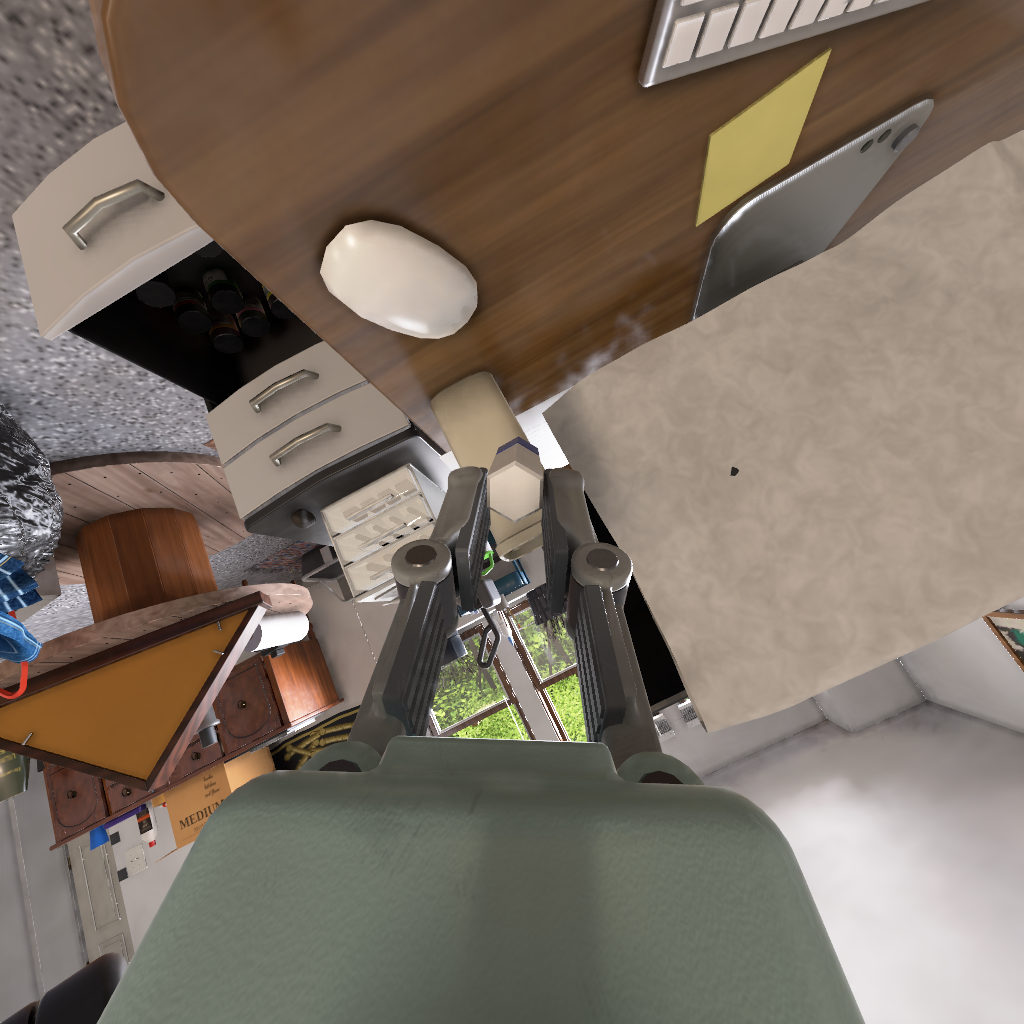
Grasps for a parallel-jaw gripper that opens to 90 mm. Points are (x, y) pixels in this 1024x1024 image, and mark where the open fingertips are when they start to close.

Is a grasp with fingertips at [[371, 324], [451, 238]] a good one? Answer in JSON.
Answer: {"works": true}

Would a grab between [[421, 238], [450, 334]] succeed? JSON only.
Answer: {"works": false, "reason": "finger_hits_object"}

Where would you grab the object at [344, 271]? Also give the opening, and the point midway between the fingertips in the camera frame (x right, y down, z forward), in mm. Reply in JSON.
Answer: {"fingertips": [[375, 329], [443, 224]], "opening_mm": 78, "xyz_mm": [-64, -139, 247]}

